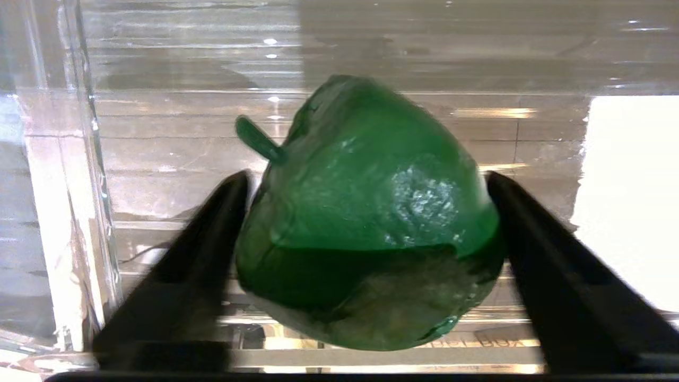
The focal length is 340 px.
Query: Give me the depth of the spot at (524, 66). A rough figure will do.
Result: 20 centimetres
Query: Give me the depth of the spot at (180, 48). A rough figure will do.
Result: 20 centimetres
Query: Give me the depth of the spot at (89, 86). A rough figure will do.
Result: 21 centimetres
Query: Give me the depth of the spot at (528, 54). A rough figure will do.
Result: 20 centimetres
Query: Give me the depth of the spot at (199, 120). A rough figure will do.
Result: 22 centimetres
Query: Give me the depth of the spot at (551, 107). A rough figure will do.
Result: 21 centimetres
